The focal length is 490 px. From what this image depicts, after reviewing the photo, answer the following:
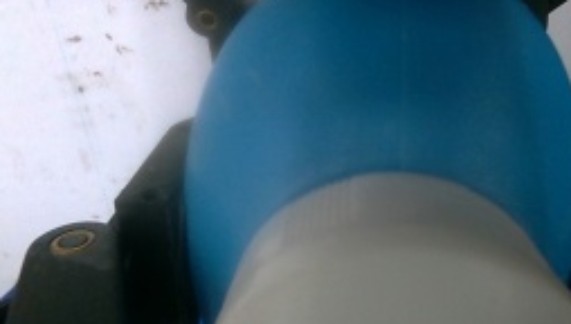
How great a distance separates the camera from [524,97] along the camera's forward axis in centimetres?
6.7

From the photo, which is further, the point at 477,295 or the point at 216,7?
the point at 216,7

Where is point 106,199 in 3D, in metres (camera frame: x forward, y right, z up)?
(0.347, -0.124, -0.025)

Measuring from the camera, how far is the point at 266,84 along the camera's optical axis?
2.81 inches

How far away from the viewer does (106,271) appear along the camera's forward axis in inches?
2.74

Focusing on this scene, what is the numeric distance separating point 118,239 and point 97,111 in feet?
0.86

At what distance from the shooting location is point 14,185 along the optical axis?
35.6 cm

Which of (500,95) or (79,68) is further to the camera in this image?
(79,68)

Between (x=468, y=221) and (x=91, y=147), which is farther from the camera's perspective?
(x=91, y=147)

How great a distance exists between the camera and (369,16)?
6.8 cm

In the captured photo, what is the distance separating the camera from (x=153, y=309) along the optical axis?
0.08 m

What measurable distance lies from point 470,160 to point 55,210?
35.3 cm

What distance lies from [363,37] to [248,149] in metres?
0.02

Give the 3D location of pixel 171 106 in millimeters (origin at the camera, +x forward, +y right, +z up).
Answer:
(307, -71, 35)

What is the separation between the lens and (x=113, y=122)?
1.048 feet

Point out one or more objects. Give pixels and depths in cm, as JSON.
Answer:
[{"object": "blue shoulder", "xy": [392, 100], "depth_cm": 6.6}, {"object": "pale grey cap", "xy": [403, 302], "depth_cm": 5.0}]

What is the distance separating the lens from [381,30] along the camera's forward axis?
2.64 inches
